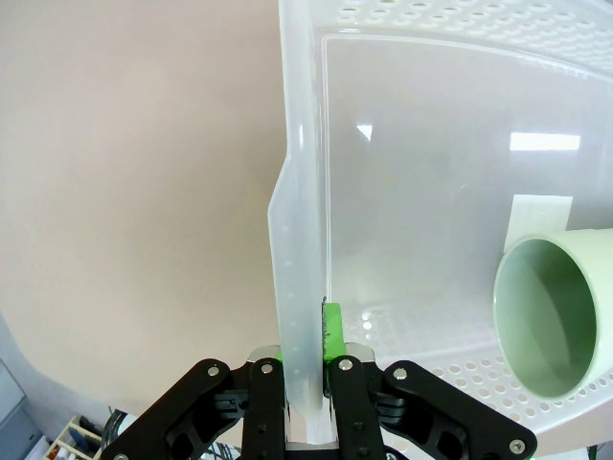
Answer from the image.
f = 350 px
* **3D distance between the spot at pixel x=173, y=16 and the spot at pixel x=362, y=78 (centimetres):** 13.4
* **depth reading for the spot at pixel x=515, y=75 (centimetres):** 16.5
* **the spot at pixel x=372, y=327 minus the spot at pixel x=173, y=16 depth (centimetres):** 6.4
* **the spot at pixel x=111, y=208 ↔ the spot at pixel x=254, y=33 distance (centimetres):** 18.3
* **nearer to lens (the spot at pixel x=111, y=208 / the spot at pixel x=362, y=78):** spot at pixel x=362, y=78
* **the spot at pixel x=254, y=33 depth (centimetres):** 18.7
